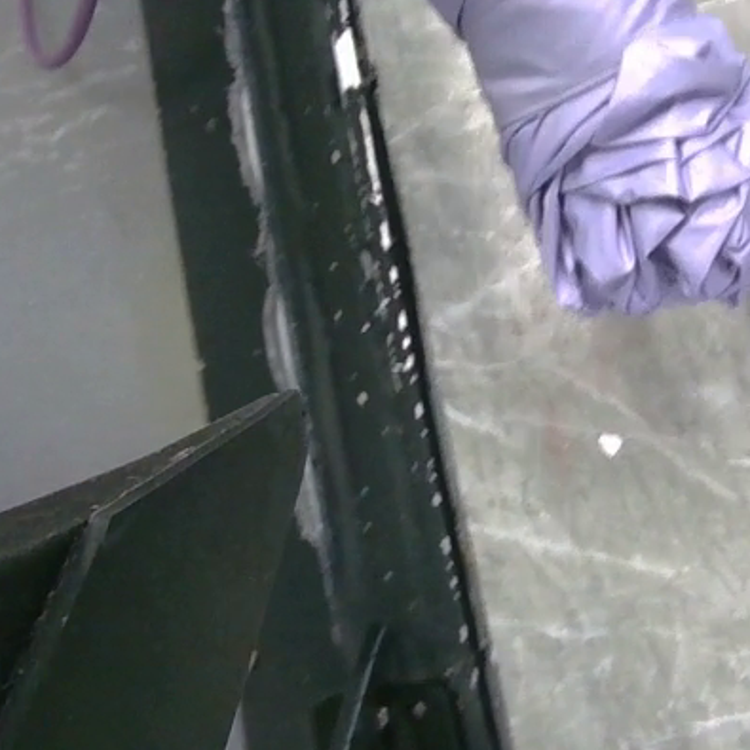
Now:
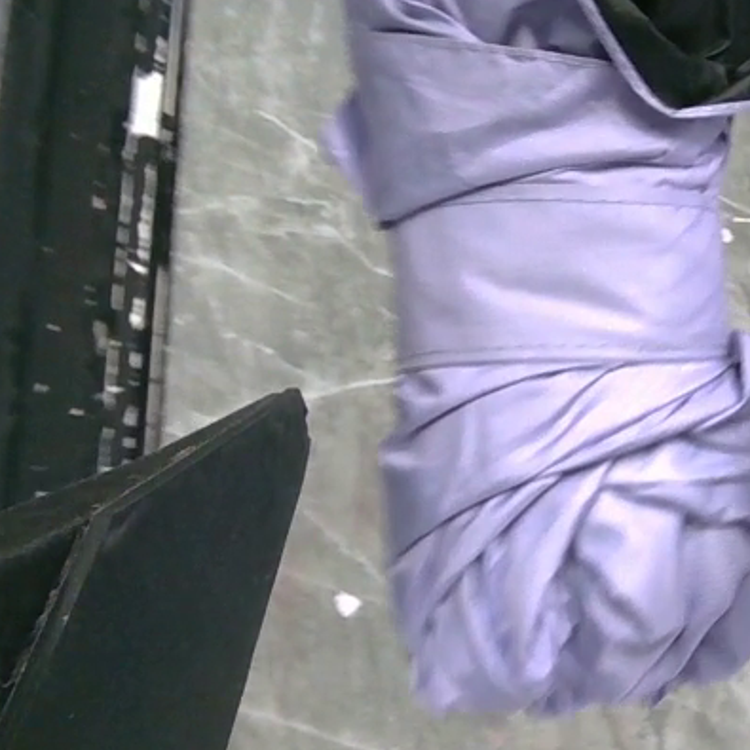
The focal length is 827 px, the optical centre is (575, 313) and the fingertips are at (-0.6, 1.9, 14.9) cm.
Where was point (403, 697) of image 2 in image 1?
[682, 520]
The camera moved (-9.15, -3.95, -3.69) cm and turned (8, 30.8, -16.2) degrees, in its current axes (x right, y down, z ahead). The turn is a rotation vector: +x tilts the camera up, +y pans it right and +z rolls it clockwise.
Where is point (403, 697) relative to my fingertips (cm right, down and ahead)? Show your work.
In image 1: (682, 520)
Lens distortion: small
With the camera's turn undone = (682, 520) rotated by (-8, -30.8, 16.2) degrees = (121, 634)
Shift in x = 121 − 403 = -282 px
Pixels from centre = 121 − 575 = -454 px
Depth = (focal length × move right − pixels from centre × move ahead) / shift = (827 × (-9.15) − (-454) × (-3.69)) / (-282) = (-7567.05 − 1675.26) / (-282) = -9242.31 / (-282) = 32.8 cm
Right of the camera ≈ -6.9 cm
Down from the camera ≈ 15.4 cm
From the fingertips = (right, down, depth) − fingertips = (-6.9, 15.4, 32.8) − (-0.6, 1.9, 14.9) = (-6.3, 13.5, 17.9) cm
Would the fingertips close on that exact spot? no
